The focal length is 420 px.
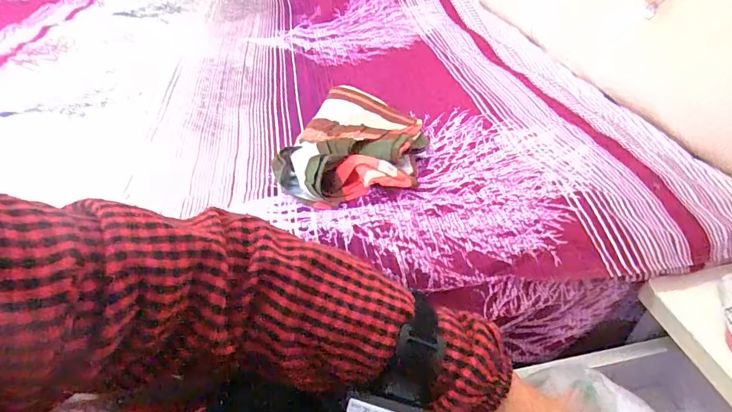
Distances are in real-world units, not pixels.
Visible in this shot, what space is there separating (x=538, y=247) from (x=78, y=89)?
2.862 feet

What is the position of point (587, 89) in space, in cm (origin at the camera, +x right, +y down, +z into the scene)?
(34.8, -18.3, 66.5)

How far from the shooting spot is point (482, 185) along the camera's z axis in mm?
491

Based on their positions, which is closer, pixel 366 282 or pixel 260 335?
pixel 260 335

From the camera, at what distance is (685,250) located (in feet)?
1.37

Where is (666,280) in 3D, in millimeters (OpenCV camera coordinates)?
(306, 76, 430)

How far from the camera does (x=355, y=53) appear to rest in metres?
0.84

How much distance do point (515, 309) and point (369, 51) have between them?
590mm

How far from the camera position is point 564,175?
483mm

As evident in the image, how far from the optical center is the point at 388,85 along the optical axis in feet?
2.79

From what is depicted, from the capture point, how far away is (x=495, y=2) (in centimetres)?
100.2

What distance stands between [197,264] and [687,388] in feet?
1.79

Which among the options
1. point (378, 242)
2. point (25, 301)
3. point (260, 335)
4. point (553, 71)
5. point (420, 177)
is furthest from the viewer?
point (553, 71)

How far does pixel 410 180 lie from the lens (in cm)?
48.0

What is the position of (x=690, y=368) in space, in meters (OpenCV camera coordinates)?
(0.365, 0.183, 0.477)

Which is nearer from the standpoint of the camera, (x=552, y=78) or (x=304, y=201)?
(x=304, y=201)

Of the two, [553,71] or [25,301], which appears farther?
[553,71]

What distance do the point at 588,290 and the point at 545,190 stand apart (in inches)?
4.44

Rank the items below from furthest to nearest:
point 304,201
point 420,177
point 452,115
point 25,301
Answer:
point 452,115
point 420,177
point 304,201
point 25,301

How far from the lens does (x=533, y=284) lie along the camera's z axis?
1.371 feet

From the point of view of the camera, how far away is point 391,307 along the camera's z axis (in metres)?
0.31

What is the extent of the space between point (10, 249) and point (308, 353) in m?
0.17

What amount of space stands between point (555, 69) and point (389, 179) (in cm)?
43.3
